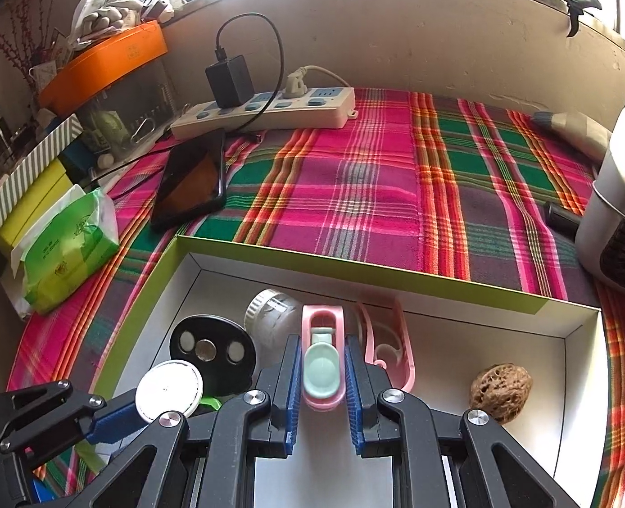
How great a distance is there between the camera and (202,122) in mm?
316

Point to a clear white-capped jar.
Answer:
(270,316)

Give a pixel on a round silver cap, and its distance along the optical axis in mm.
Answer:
[169, 392], 96 mm

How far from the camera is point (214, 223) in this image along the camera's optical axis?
8.14 inches

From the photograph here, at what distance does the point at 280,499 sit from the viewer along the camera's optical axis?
0.288ft

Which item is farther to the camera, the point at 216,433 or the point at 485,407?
the point at 485,407

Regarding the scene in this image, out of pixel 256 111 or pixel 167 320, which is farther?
pixel 256 111

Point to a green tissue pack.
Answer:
[66,251]

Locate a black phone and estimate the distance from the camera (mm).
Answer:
[193,180], 240 mm

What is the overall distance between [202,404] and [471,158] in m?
0.28

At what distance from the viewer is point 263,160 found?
0.826 feet

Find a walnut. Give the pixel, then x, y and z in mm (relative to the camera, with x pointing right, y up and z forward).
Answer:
(500,389), at (74, -52, 80)

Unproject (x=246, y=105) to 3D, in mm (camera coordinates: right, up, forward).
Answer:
(-80, 181, 297)

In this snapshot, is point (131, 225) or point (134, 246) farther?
point (131, 225)

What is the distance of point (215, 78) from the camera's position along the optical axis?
0.924ft

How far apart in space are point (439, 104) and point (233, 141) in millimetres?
265

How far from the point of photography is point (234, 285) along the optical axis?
0.543 feet

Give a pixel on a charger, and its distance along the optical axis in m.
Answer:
[230, 82], 0.283 m

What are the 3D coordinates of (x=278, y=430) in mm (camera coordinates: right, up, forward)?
(-10, -49, 66)

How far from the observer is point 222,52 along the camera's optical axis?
0.891ft

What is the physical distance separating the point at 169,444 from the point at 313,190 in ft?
0.62

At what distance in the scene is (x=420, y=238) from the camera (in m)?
0.17

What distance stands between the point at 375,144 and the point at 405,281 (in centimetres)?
17.5
